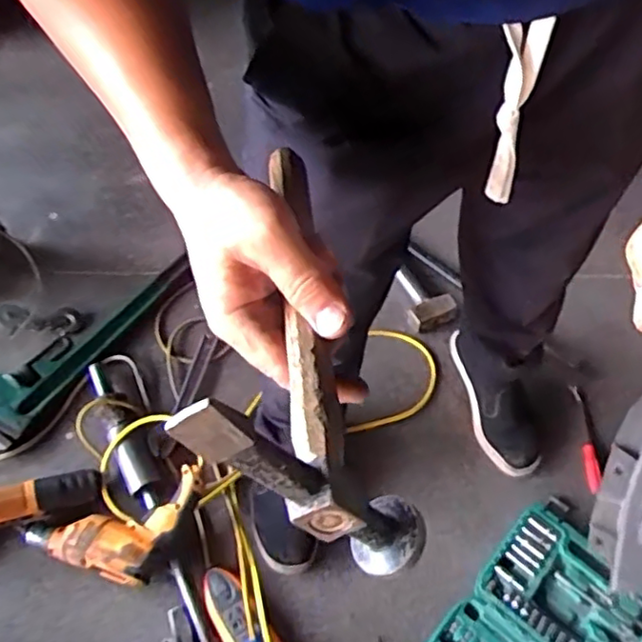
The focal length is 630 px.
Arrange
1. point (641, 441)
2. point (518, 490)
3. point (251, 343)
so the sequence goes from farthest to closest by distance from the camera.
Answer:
point (518, 490), point (641, 441), point (251, 343)

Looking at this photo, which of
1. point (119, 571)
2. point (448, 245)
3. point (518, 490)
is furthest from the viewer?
point (448, 245)

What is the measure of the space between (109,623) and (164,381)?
418 millimetres

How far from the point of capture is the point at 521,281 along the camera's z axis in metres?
0.847

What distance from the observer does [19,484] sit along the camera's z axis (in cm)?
103.3

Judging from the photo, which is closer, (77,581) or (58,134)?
(77,581)

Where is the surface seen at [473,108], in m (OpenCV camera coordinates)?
(0.117, -0.163, 0.484)

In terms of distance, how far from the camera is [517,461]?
1.116 meters

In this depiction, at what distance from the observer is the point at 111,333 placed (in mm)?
1253

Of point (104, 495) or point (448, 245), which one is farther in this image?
point (448, 245)

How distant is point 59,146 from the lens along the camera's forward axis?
161.7 cm

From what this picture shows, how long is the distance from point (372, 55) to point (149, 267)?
3.381ft

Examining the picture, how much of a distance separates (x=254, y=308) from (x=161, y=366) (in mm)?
914

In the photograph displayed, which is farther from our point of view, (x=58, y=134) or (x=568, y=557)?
(x=58, y=134)

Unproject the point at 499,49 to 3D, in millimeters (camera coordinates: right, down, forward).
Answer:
(130, -198, 460)

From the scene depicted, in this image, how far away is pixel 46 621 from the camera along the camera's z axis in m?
0.972

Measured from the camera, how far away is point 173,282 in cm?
134.8

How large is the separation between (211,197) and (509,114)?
259mm

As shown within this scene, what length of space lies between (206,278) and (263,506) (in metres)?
0.775

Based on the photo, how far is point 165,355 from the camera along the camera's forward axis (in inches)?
48.67

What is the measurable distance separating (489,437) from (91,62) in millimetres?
939

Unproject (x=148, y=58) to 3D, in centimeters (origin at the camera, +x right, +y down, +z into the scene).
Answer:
(-10.3, -15.6, 37.7)

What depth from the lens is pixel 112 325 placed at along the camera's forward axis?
4.163 ft
